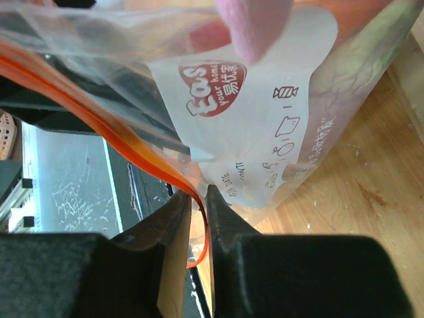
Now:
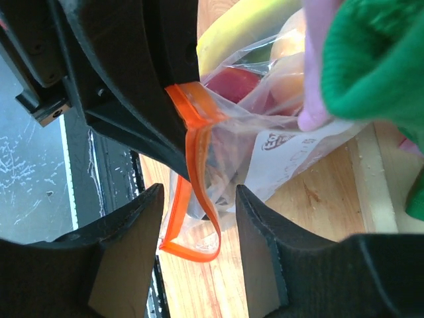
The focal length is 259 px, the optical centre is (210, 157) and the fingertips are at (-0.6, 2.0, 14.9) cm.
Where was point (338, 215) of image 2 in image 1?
[418, 221]
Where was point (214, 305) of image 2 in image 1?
out of view
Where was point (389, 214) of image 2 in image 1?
out of view
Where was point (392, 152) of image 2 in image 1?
out of view
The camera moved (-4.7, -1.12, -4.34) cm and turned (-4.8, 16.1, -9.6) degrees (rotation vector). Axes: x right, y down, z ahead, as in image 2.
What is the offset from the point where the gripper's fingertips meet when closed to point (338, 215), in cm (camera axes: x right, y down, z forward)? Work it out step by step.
Same point in image 1: (418, 221)
Lens distortion: small
Without the rotation = (418, 221) rotated by (4.8, -16.1, 9.6) degrees = (307, 213)
Disparity in x = 307 - 338 = -31 px
Pixels from centre = 307 - 210 = 97 px
Depth = (focal length · move right - pixels from centre · move ahead) / disparity = (259 · (-4.7) - 97 · (-4.34)) / (-31) = (-1217.3 - (-420.98)) / (-31) = -796.32 / (-31) = 25.7 cm
Right of the camera ≈ 12.8 cm
Down from the camera ≈ 5.9 cm
Offset = (right, down, depth) - fingertips = (12.8, 5.9, 25.7) - (-0.6, 2.0, 14.9) = (13.4, 3.9, 10.8) cm
If I closed now, would that point be between the fingertips? no
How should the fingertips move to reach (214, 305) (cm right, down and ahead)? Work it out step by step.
Same point in image 1: out of view, so can't triangulate
Estimated depth ≈ 29.7 cm
Right of the camera ≈ 0.6 cm
Down from the camera ≈ 17.2 cm
Offset = (right, down, depth) - fingertips = (0.6, 17.2, 29.7) - (-0.6, 2.0, 14.9) = (1.2, 15.2, 14.8) cm
If I closed now, would that point be between the fingertips? no
